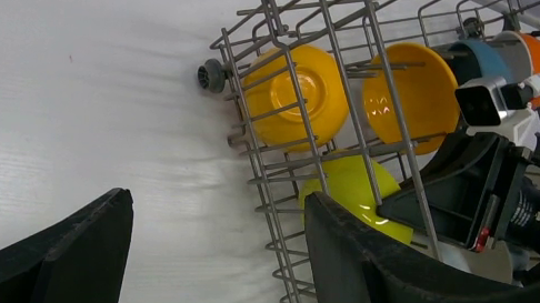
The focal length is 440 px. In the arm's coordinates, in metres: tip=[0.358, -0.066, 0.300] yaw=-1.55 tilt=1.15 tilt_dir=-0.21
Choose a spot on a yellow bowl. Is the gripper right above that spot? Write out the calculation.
Yellow bowl: at (318, 74)
Where the gripper would land: (89, 223)
Error right in the picture ≈ 0.169 m
Error up in the picture ≈ 0.127 m
Picture right, in the arm's axes = (cos(yaw), sin(yaw)) = (cos(-1.55), sin(-1.55)) = (0.021, -1.000)
Picture up, in the arm's axes = (-sin(yaw), cos(yaw)) = (1.000, 0.021)
Move = error right * picture right + error up * picture up = 0.169 * (0.021, -1.000) + 0.127 * (1.000, 0.021) = (0.131, -0.166) m
New position = tip + move = (0.358, -0.066) + (0.131, -0.166) = (0.489, -0.232) m
Distance to move = sqrt(0.131^2 + (-0.166)^2) = 0.211 m
Lined up (within 0.02 m)? 0.211 >= 0.02, so no
